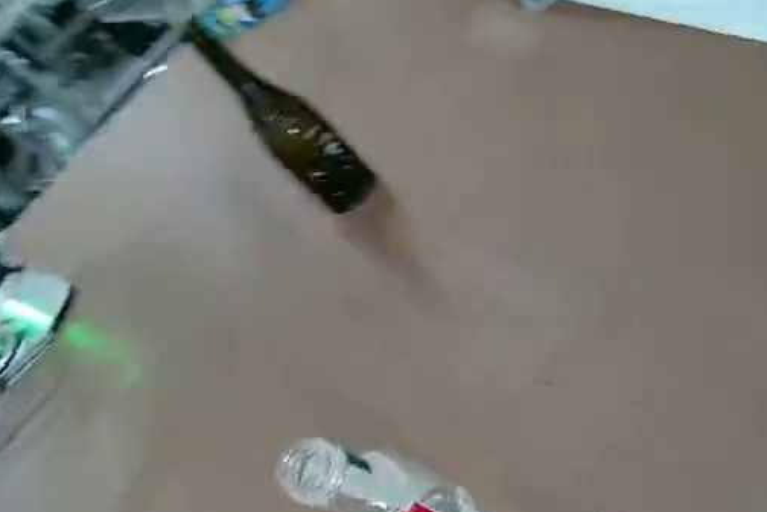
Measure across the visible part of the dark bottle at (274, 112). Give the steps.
Real size ≈ 29.0 cm
Endpoints: (189, 27), (362, 201)
Apparent size = √((362 − 189)² + (201 − 27)²) = 245 px
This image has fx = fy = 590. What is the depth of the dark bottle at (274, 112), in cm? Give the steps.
Distance from the camera = focal length × real size / apparent size = 590 × 29.0 / 245 = 69.8 cm
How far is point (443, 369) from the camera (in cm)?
61.2
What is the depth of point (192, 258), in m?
0.998
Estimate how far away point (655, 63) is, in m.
0.662
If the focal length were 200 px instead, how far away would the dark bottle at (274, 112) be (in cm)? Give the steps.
Distance from the camera = focal length × real size / apparent size = 200 × 29.0 / 245 = 23.7 cm
